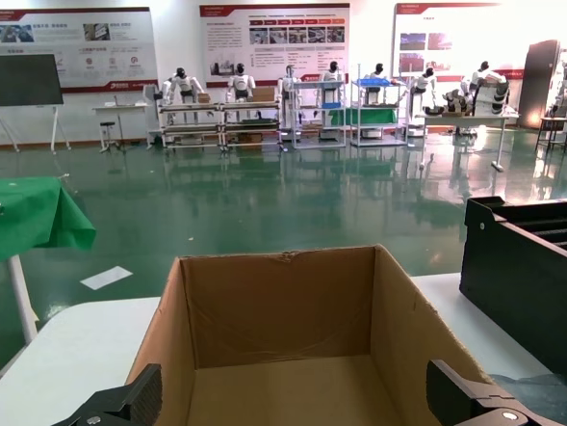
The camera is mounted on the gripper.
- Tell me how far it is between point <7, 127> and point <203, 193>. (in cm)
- Approx. 423.7 cm
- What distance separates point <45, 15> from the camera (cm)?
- Approx. 591.9 cm
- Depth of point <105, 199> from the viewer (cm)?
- Approx. 405.2 cm
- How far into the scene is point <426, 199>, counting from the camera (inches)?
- Approx. 153.1 in
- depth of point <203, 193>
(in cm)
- Approx. 422.8 cm
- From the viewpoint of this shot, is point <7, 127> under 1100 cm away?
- Yes
